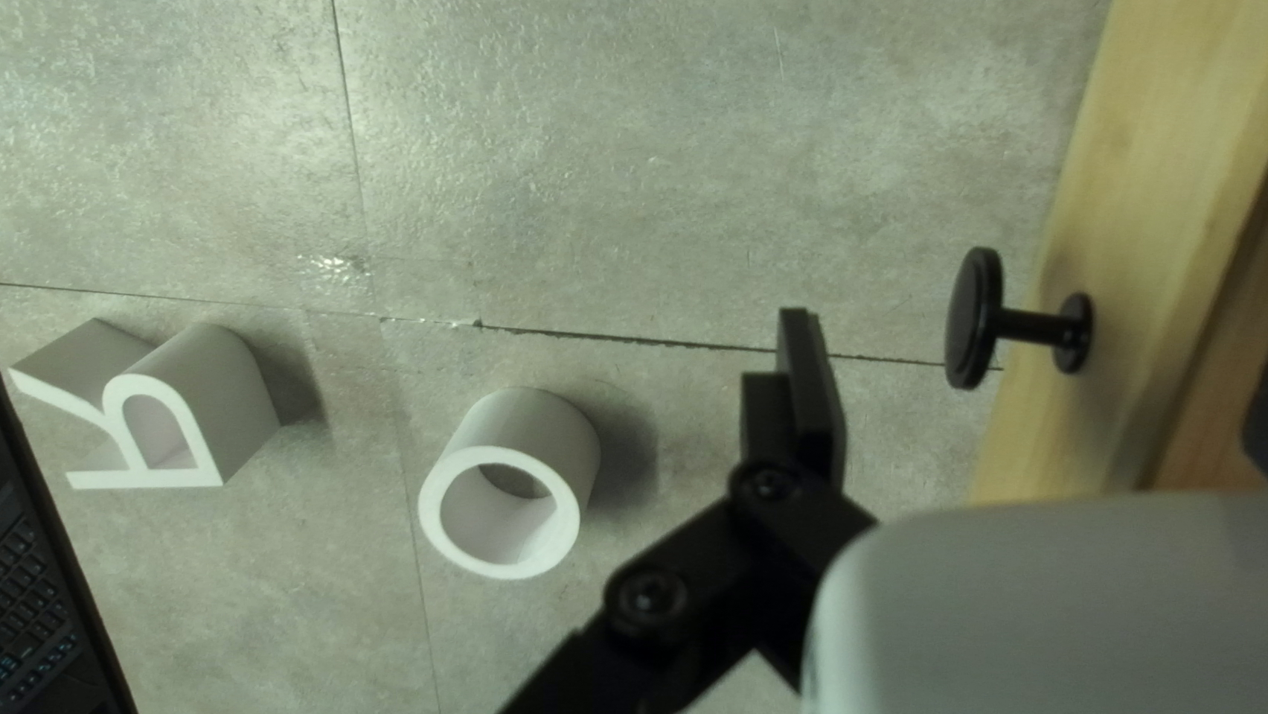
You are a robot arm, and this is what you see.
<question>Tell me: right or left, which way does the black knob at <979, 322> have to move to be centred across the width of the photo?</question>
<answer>left</answer>
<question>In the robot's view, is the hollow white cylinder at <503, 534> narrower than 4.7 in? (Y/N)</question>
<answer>Y</answer>
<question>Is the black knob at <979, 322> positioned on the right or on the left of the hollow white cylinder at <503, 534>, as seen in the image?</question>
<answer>right</answer>
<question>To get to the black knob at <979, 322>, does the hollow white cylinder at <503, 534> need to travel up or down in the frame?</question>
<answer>up</answer>
